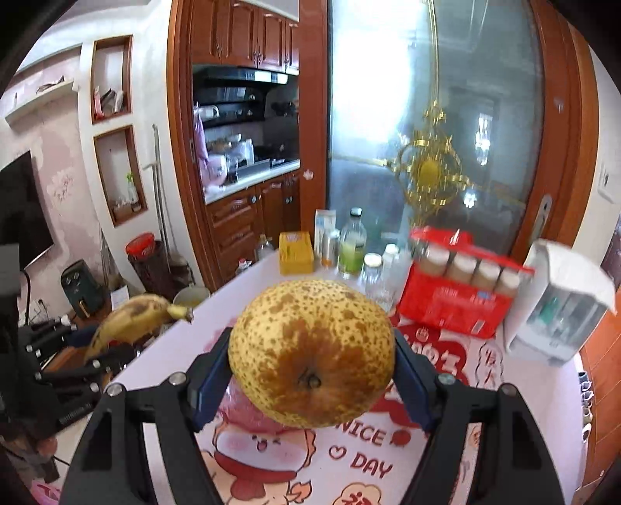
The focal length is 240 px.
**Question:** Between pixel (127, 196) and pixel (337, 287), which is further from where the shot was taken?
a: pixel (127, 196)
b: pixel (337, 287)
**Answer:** a: pixel (127, 196)

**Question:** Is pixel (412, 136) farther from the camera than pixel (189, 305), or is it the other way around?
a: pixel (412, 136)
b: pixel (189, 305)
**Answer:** b: pixel (189, 305)

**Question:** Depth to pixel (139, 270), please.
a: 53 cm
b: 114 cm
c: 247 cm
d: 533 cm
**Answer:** b: 114 cm

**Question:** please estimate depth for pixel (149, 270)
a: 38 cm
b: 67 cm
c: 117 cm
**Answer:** c: 117 cm

